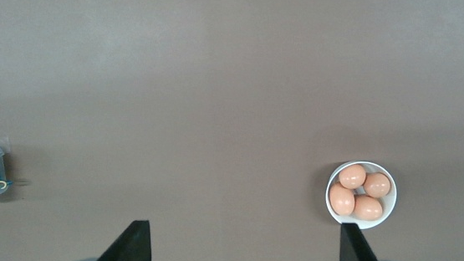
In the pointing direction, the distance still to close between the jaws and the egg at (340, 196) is 0.36 m.
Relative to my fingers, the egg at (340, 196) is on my right.
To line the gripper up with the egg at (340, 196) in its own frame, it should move 0.13 m right and 0.12 m down.
